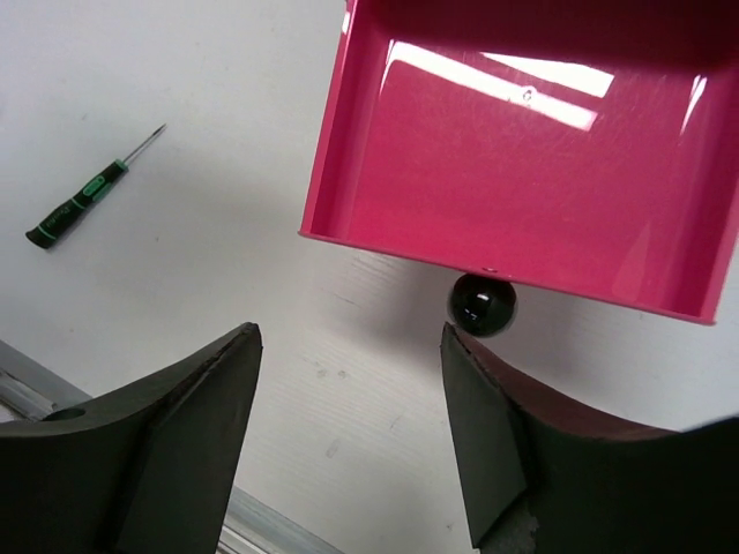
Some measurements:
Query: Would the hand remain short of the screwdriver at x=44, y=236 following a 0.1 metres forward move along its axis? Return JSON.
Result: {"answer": true}
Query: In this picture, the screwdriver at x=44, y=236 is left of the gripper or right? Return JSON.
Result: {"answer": "left"}
